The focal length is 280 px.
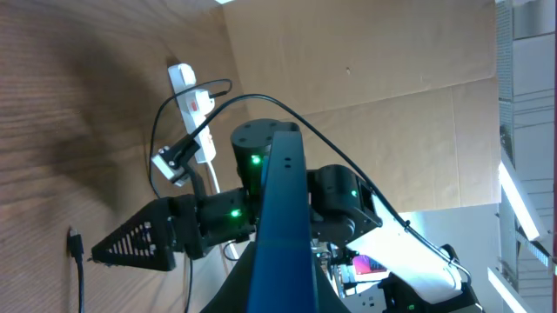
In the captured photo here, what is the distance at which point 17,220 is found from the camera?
268mm

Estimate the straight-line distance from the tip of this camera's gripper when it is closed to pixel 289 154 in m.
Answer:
0.04

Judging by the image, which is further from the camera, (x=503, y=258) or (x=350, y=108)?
(x=503, y=258)

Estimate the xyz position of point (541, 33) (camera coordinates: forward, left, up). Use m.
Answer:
(2.446, -2.280, 1.078)

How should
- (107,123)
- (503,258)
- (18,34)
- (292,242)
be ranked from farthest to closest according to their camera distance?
(503,258) > (107,123) > (18,34) > (292,242)

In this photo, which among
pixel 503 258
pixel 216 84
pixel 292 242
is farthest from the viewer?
pixel 503 258

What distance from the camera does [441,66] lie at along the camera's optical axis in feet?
2.69

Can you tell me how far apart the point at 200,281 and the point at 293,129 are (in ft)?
1.37

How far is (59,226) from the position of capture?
0.999ft

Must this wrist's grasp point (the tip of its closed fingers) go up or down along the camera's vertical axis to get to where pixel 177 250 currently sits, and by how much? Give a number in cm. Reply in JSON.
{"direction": "down", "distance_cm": 5.8}

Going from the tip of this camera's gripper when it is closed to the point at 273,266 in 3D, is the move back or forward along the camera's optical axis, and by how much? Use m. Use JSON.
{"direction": "back", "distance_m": 0.027}

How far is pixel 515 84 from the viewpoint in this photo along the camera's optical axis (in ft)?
8.45

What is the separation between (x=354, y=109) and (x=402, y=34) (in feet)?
0.83

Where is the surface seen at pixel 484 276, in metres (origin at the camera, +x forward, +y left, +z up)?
(3.292, -2.401, -1.415)

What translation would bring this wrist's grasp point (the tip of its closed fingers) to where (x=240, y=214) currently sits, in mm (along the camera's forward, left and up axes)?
(206, 41, -27)

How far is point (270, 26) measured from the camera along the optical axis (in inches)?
35.48

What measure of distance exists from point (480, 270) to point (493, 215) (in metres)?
0.72

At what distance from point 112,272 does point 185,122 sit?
1.025 ft

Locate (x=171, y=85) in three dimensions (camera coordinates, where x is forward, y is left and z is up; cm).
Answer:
(57.0, 21.9, 14.4)

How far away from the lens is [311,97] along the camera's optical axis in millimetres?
933

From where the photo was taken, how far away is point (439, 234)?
10.703 ft

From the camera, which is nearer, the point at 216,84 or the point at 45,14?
the point at 45,14

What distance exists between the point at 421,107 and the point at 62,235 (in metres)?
0.91

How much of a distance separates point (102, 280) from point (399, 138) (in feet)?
2.80

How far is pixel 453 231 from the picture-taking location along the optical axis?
3224 mm

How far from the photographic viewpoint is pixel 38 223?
285 mm
